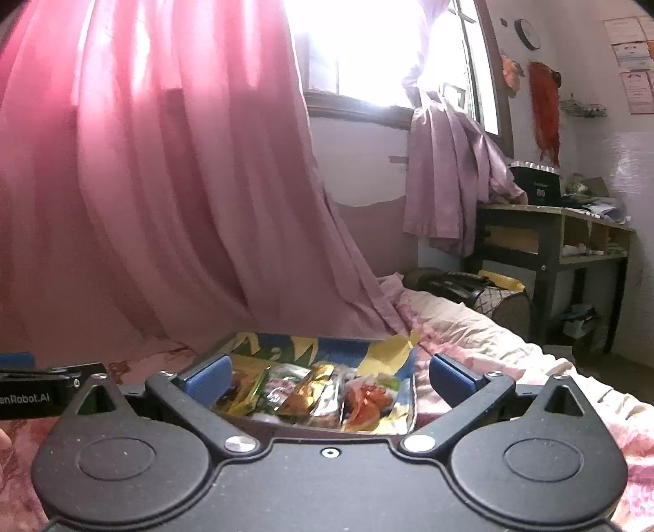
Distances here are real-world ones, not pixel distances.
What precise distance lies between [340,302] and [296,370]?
0.256 metres

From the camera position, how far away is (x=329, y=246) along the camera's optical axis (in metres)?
0.675

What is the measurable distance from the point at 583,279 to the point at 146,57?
2266mm

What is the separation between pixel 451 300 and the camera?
0.706 meters

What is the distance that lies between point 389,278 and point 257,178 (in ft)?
1.280

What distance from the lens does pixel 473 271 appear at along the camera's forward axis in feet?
3.160

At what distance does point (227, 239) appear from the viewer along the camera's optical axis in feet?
2.044

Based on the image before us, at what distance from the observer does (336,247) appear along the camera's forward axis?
2.215ft

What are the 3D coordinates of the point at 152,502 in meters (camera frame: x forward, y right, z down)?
(0.034, -0.029, 0.036)

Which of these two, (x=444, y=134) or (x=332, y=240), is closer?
(x=332, y=240)

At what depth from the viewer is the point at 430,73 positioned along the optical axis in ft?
2.858

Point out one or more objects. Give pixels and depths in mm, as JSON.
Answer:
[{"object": "orange-red bag", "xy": [368, 399], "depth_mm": 378}]

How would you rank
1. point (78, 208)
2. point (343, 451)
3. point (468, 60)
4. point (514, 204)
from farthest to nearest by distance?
point (468, 60) → point (514, 204) → point (78, 208) → point (343, 451)

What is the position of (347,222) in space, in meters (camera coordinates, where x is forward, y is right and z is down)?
(0.828, 0.049, -0.164)

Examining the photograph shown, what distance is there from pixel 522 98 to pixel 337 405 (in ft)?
4.900

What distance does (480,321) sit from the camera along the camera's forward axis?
0.520 m

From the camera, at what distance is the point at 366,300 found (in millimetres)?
707

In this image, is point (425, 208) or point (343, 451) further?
point (425, 208)
